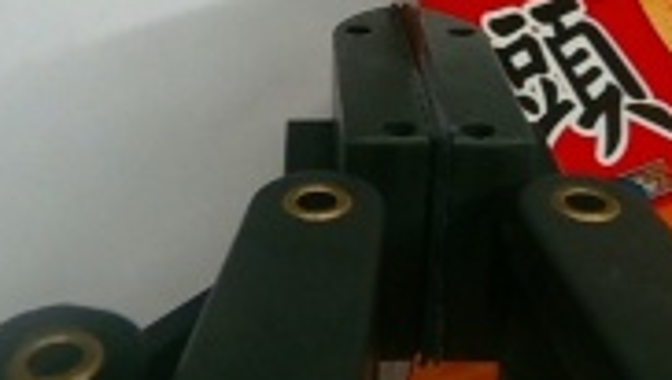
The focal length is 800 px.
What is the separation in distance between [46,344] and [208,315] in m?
0.012

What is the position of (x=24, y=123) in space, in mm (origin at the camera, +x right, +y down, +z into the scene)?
(-52, -11, 134)

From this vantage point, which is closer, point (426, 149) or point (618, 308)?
point (618, 308)

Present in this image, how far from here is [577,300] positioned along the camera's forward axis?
66mm

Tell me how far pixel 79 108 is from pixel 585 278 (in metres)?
0.097

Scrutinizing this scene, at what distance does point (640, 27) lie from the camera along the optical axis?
14.7 cm

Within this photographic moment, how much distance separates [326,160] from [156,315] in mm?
45

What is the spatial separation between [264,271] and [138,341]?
0.012 meters

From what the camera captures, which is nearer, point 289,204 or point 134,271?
point 289,204

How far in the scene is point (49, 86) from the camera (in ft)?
0.452

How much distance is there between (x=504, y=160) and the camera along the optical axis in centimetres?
8.5

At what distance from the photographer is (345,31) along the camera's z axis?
0.383ft

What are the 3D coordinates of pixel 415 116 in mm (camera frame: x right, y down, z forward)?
(9, -8, 90)

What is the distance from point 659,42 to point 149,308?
10.1 centimetres

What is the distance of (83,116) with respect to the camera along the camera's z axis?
13.7cm

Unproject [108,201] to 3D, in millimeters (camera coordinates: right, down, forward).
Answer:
(-37, 2, 131)

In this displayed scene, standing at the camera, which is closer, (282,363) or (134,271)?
(282,363)

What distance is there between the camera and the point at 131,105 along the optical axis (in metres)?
0.139

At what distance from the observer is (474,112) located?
90 mm

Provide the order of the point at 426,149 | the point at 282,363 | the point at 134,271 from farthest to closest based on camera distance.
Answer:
1. the point at 134,271
2. the point at 426,149
3. the point at 282,363

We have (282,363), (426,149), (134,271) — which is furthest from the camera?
(134,271)

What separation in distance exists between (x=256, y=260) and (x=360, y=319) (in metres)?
0.012

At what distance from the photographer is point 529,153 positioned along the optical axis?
0.085m
